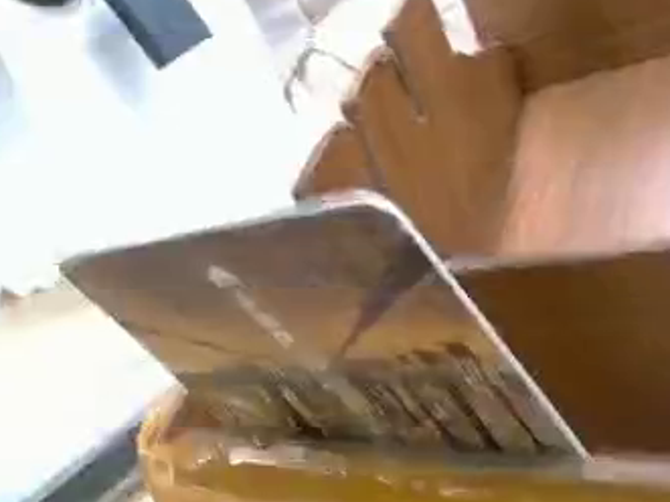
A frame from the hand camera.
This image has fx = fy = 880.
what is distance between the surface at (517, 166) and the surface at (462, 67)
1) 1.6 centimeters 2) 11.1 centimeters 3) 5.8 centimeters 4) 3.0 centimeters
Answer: 4
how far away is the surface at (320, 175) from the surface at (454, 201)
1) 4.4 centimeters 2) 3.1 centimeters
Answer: 1
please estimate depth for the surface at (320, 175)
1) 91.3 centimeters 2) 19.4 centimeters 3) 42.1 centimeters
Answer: 2
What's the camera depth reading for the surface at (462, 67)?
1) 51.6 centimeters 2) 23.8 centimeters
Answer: 2
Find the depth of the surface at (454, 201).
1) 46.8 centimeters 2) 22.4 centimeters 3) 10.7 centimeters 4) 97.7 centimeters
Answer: 2
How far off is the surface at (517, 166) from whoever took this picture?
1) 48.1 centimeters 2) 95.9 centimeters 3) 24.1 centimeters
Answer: 3
